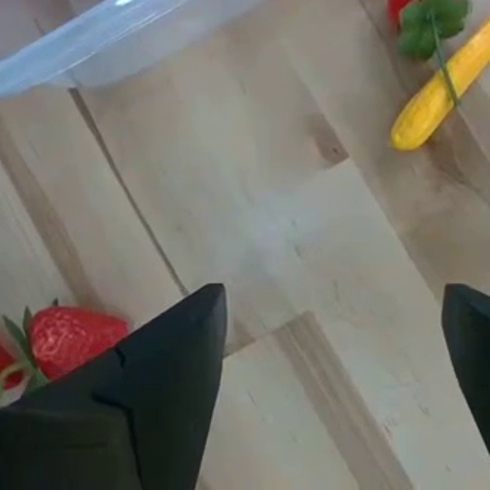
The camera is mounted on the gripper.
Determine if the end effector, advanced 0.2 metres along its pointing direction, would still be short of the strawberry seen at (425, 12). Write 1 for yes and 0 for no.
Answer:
0
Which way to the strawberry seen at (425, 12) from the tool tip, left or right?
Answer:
Right.
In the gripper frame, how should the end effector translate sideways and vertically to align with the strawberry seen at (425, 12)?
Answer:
0.032 metres right and 0.066 metres up.
